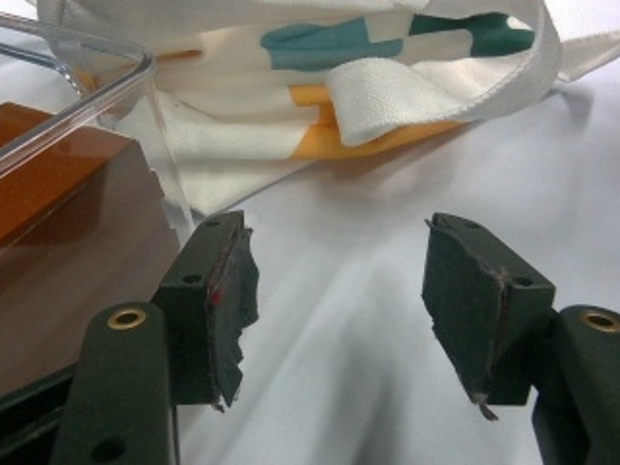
Which sits further from the lens, pixel 173,37 or pixel 37,183?
pixel 173,37
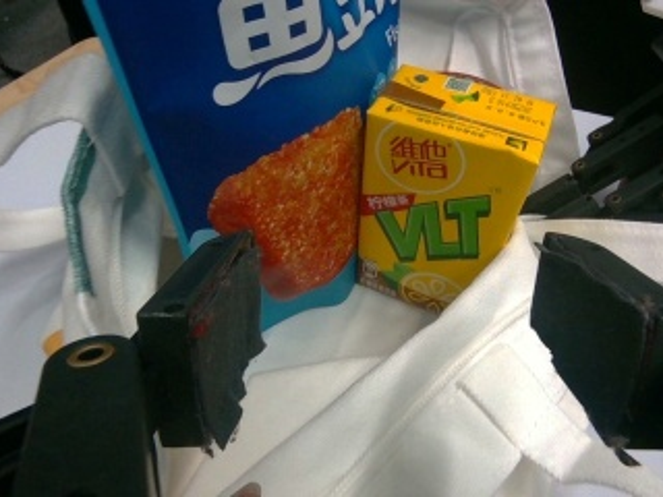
Which sits further from the lens, pixel 519,77 or pixel 405,464?
pixel 519,77
